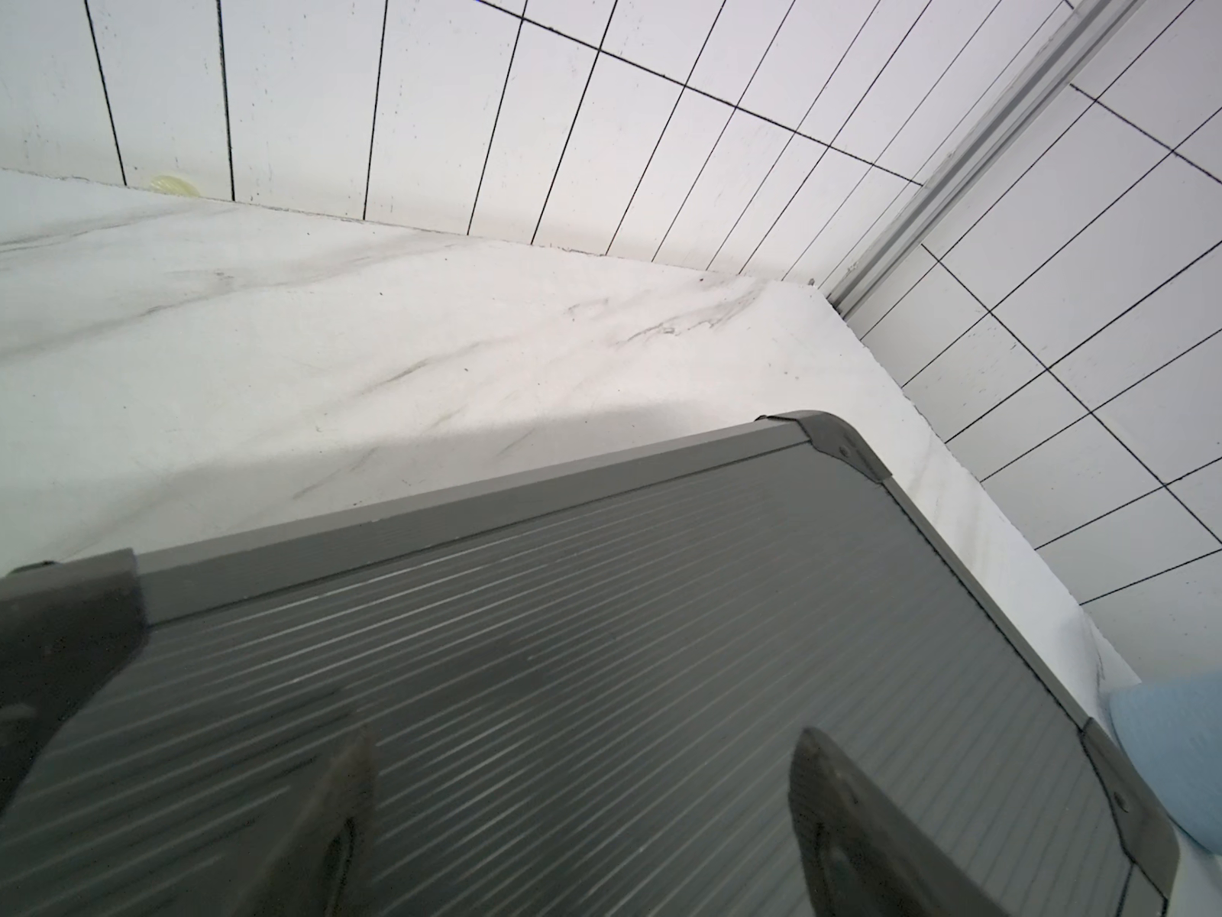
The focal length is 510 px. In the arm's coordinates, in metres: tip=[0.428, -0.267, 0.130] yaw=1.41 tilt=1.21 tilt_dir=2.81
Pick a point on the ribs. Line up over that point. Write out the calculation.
Ribs: pixel (583, 743)
Where the gripper would land: (537, 763)
Offset right in the picture ~ 0.009 m
Offset up in the picture ~ 0.005 m
Picture right, in the arm's axes = (cos(yaw), sin(yaw)) = (cos(1.41), sin(1.41)) = (0.160, 0.987)
Picture up, in the arm's axes = (-sin(yaw), cos(yaw)) = (-0.987, 0.160)
Move = offset right * picture right + offset up * picture up = 0.009 * (0.160, 0.987) + 0.005 * (-0.987, 0.160) = (-0.003, 0.010) m
New position = tip + move = (0.428, -0.267) + (-0.003, 0.010) = (0.425, -0.257) m
Distance to move = sqrt((-0.003)**2 + 0.010**2) = 0.010 m
Lined up to begin with (within 0.02 m)? 0.010 < 0.02, so yes
